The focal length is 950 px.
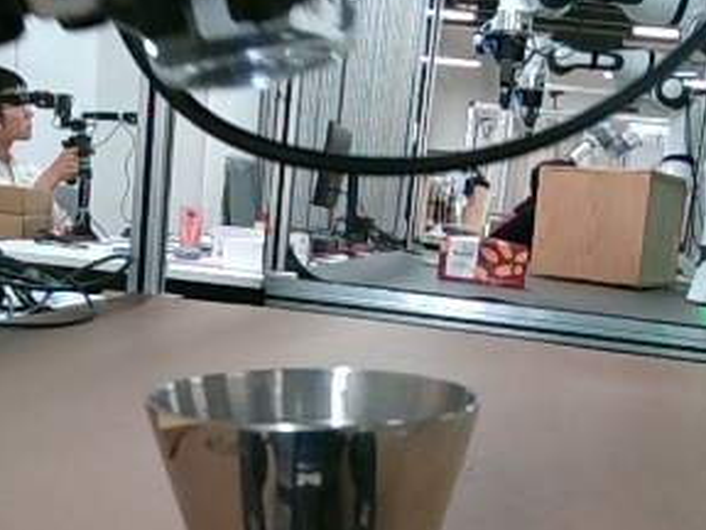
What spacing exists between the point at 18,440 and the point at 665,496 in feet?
1.25

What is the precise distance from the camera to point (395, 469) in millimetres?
104

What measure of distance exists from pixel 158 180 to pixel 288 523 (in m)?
1.24

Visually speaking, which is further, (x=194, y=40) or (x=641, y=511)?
(x=641, y=511)

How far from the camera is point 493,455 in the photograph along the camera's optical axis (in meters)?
0.61

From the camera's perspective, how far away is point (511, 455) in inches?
24.31

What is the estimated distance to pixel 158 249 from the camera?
4.339ft

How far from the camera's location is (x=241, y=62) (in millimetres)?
265

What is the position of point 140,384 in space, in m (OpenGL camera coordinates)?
(-0.164, -0.093, -0.736)

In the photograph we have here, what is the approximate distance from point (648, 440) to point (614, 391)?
0.24 metres

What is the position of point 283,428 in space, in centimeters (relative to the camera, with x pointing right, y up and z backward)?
(-0.8, -1.8, -10.2)

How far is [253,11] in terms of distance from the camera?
24.5 cm

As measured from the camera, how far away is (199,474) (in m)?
0.11

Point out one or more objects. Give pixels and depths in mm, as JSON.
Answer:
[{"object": "jigger", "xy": [312, 516], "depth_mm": 102}]

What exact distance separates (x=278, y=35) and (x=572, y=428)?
21.32 inches

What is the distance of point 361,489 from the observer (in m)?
0.10
